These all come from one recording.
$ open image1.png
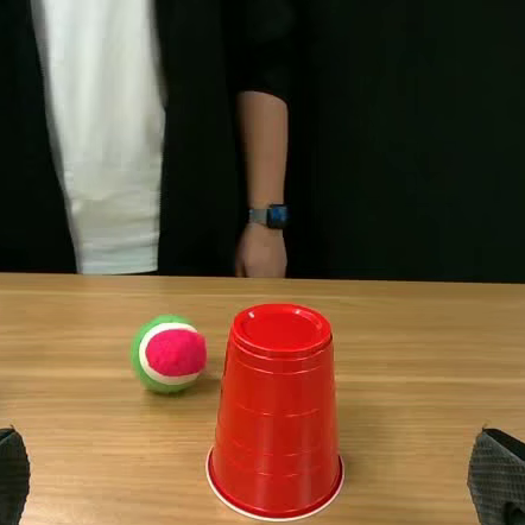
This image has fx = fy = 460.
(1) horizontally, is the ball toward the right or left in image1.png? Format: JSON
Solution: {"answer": "left"}
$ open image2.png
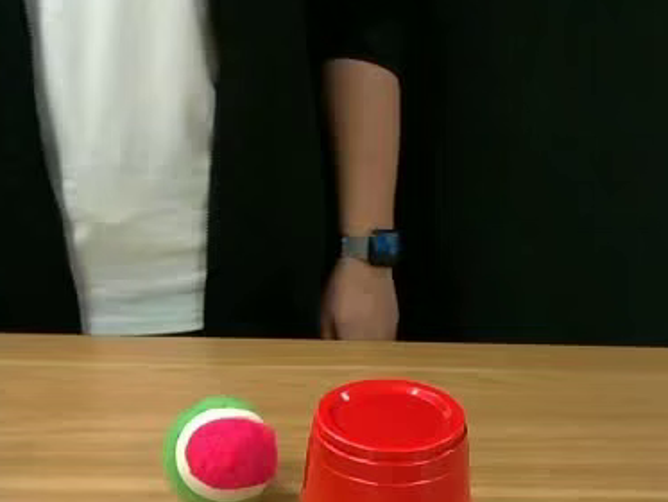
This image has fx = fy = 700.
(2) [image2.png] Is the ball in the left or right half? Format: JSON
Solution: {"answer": "left"}
